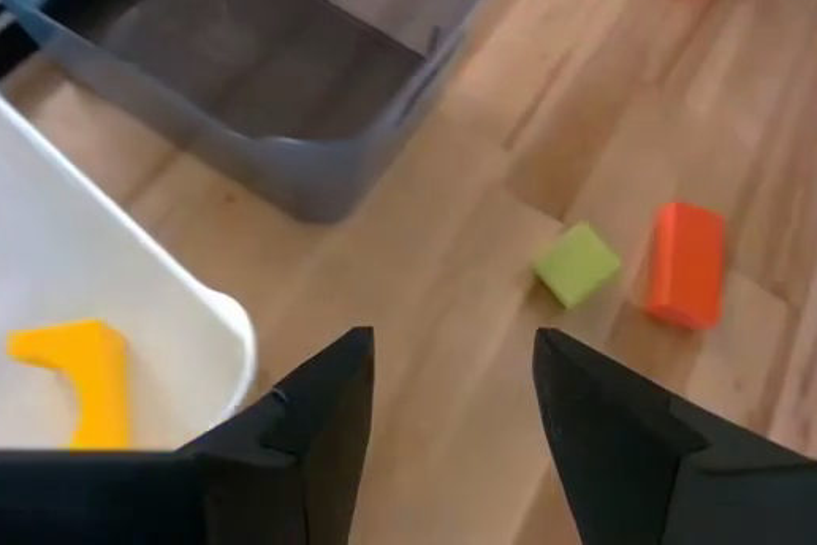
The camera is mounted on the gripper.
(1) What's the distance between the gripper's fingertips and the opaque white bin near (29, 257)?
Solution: 21.2 centimetres
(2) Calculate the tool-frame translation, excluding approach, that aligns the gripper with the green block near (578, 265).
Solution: 6.6 centimetres right and 2.8 centimetres down
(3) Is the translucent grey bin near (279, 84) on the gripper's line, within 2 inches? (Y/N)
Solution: N
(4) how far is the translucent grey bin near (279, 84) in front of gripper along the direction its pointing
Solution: 19.6 centimetres
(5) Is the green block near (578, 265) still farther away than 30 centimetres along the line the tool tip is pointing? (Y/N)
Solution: N
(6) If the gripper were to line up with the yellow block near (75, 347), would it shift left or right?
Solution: left
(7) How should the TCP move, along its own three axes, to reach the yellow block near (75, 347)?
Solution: 13.7 centimetres left, 3.9 centimetres down and 7.1 centimetres forward
